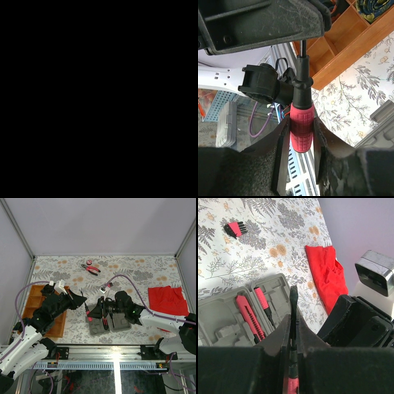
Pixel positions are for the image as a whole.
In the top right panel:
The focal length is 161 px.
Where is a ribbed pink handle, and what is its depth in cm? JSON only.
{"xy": [301, 126], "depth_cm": 12.0}
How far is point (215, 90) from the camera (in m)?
0.778
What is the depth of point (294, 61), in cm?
51.2
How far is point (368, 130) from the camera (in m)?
0.290
